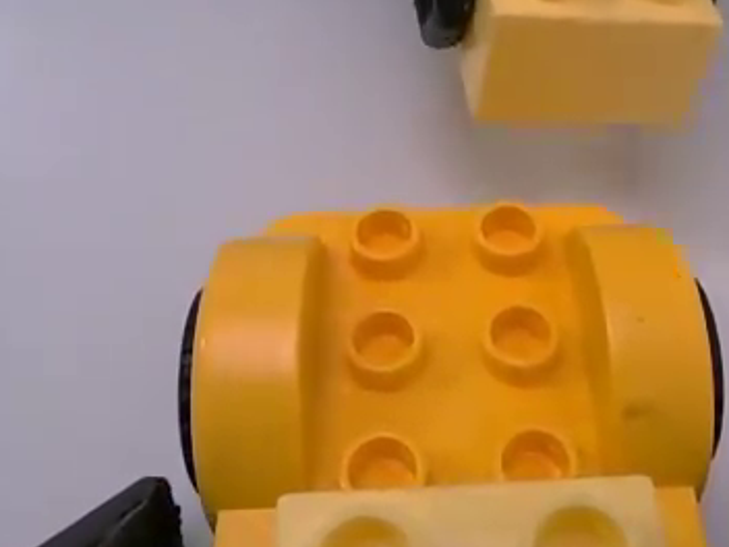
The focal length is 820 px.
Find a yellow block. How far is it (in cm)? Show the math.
Pixel: (384, 347)
Edges: (194, 364), (707, 340)
Span in the image = sqrt((707 - 194)^2 + (364 - 340)^2) = 514 px
Real span: about 5.7 cm
Distance from the camera = focal length * real span / span in the image = 820 * 5.7 / 514 = 9.1 cm
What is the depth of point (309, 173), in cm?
14.7
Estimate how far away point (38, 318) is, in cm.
12.6
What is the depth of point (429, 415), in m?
0.093
